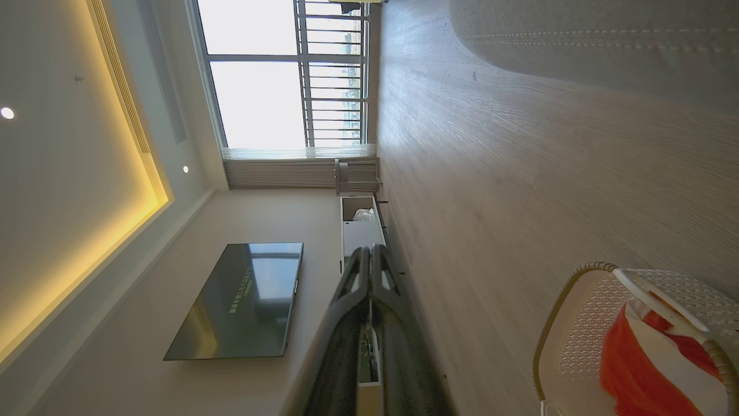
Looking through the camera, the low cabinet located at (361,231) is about 221 centimetres away.
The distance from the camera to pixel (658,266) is 42 centimetres.
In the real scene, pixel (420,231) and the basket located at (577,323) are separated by 132 centimetres, point to point.
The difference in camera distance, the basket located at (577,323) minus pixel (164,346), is -149 centimetres.
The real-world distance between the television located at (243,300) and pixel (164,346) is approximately 57 centimetres.
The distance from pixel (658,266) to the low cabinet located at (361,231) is 185 centimetres.
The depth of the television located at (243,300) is 212 centimetres.
